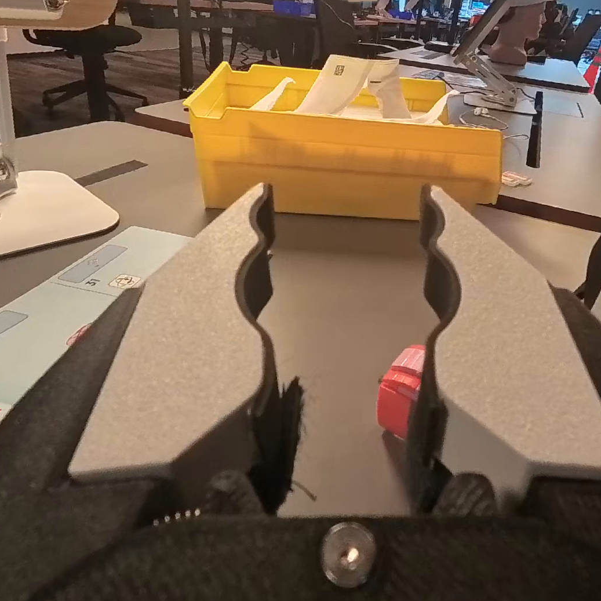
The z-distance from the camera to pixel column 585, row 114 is 101.6 cm.
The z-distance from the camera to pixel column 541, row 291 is 8.8 cm.
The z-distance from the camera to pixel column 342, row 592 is 5.2 cm.
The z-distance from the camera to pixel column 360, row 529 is 5.6 cm.
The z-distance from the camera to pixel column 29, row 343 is 28.5 cm.
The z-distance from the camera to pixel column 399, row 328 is 31.7 cm.
